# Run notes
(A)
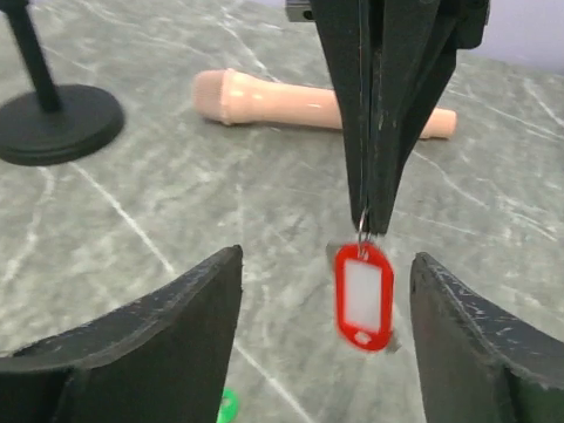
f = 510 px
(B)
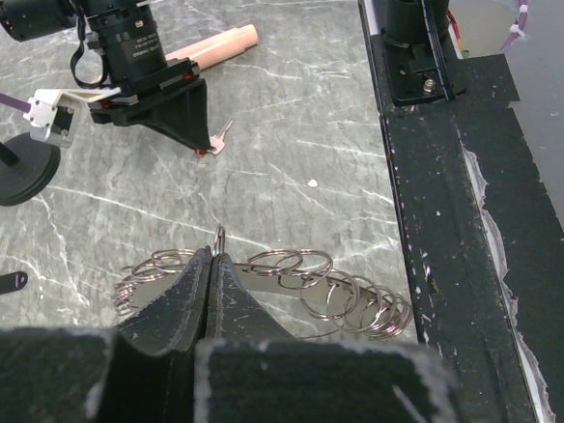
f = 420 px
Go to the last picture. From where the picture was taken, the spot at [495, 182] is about 15 inches away.
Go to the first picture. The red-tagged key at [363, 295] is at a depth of 7 inches.
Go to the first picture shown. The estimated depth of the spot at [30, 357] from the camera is 3 inches.
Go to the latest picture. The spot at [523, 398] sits 12 inches from the camera.
